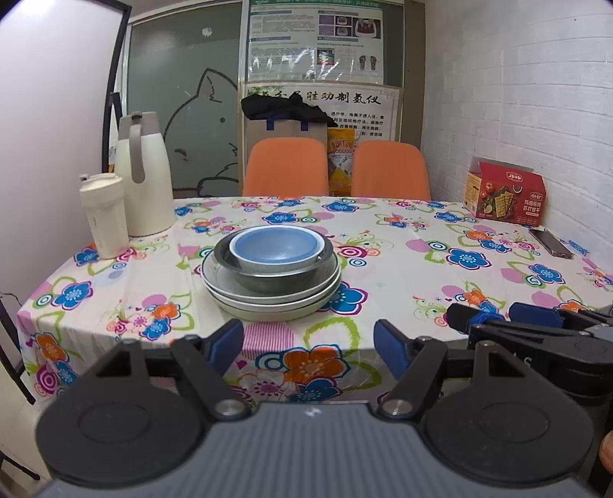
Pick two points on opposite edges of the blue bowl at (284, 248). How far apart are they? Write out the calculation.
True size ≈ 11.0 cm
Opposite edges: (229, 249), (323, 249)
Size in pixels = 323 − 229 = 94 px
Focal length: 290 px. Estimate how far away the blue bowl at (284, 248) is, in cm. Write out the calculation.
Distance from the camera = focal length × true size ÷ size in pixels = 290 × 11.0 ÷ 94 = 33.9 cm
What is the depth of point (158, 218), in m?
0.524
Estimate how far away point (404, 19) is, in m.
1.203
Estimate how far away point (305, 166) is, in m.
1.146
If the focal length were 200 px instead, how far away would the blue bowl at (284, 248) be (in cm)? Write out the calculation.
Distance from the camera = focal length × true size ÷ size in pixels = 200 × 11.0 ÷ 94 = 23.4 cm
